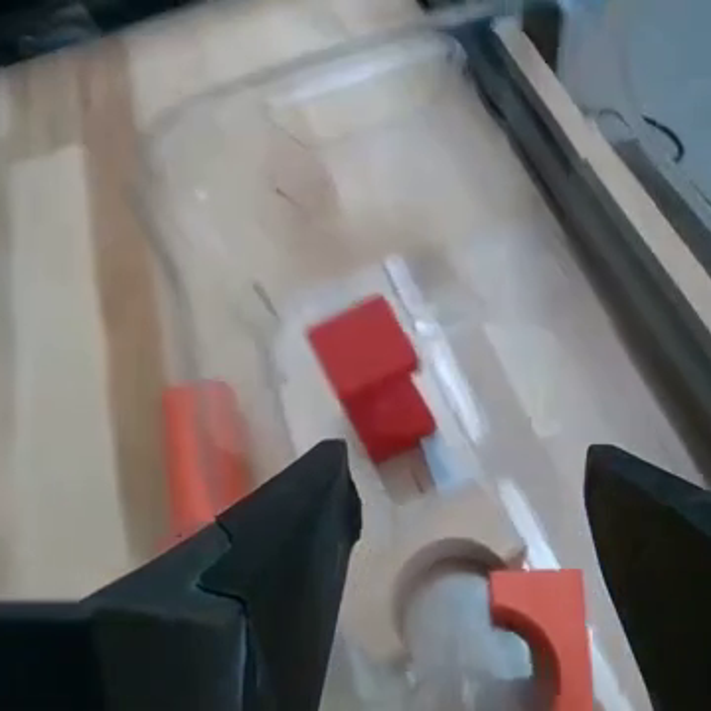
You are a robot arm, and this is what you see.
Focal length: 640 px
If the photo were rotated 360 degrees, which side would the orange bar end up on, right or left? left
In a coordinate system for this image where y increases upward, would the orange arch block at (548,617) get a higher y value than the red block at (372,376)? no
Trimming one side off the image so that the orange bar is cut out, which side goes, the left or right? left
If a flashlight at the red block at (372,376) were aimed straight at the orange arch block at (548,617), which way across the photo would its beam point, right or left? right
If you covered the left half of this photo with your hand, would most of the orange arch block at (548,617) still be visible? yes
